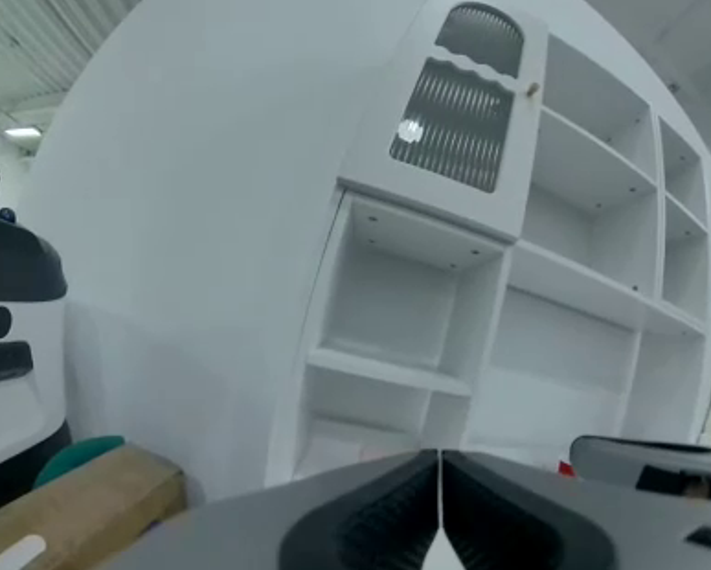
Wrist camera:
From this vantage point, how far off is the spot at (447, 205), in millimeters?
about 399 mm
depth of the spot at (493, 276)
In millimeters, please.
about 425 mm
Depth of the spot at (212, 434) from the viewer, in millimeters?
about 622 mm
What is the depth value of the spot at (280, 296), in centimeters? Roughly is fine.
about 66 cm
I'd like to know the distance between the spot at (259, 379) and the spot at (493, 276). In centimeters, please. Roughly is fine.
about 55 cm
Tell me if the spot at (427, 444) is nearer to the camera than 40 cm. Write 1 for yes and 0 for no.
0
